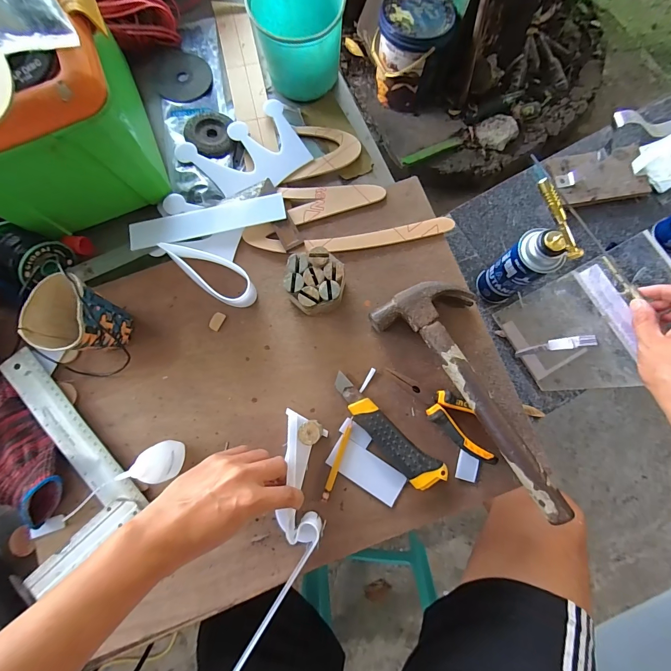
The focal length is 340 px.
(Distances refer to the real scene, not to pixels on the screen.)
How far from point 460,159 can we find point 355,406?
3.690 ft

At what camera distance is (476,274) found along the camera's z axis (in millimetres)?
652

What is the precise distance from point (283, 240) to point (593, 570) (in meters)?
1.354

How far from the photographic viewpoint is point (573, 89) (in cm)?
124.2

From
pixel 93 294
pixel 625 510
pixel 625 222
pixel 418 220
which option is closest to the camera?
pixel 93 294

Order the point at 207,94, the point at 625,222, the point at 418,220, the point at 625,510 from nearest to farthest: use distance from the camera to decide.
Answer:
1. the point at 418,220
2. the point at 207,94
3. the point at 625,222
4. the point at 625,510

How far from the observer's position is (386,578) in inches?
42.09

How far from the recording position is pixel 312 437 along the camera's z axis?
14.58 inches

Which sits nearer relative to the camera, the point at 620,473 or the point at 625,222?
the point at 625,222

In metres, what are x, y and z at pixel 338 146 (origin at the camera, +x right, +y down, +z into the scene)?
(0.005, -0.275, 0.502)

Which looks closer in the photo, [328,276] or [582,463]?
[328,276]

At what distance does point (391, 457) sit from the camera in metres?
0.403

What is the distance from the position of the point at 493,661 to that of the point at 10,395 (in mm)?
644

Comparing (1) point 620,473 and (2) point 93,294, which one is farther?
(1) point 620,473

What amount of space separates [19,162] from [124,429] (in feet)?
1.016

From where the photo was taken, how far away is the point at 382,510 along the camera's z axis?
15.91 inches

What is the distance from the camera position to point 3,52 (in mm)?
291

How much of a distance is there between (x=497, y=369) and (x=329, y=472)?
0.794ft

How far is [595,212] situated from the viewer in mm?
663

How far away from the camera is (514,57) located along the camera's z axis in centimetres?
119.4

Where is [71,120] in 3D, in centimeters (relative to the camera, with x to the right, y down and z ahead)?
(-25.0, -20.4, 32.7)

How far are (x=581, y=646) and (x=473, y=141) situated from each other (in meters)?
1.326

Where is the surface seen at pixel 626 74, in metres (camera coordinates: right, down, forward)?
(1.156, -1.034, 1.367)
